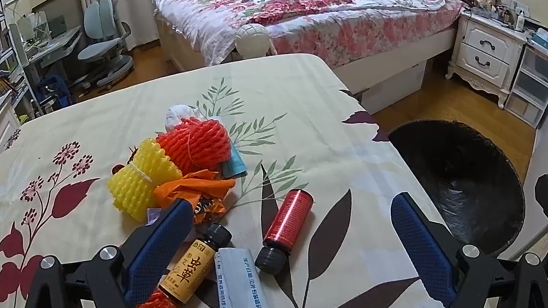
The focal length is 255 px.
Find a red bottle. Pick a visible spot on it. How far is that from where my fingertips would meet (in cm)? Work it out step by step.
Where the fingertips would meet: at (289, 194), depth ≈ 13.1 cm
Red bottle: at (288, 229), depth ≈ 17.8 cm
Ahead = object depth − fingertip depth = 17.8 − 13.1 = 4.7 cm
Right of the fingertips ≈ -0.1 cm
Down from the fingertips ≈ 4.0 cm
Distance = √(ahead² + right² + down²) = √(4.7² + (-0.1)² + 4.0²) = 6.2 cm
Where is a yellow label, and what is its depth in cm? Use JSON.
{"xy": [194, 264], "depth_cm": 15.3}
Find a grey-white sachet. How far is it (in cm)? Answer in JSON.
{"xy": [246, 305], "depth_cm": 13.3}
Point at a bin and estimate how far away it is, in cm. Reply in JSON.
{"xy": [458, 181], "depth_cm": 41.3}
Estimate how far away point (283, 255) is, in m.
0.167
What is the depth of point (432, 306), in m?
0.137
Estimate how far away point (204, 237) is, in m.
0.173
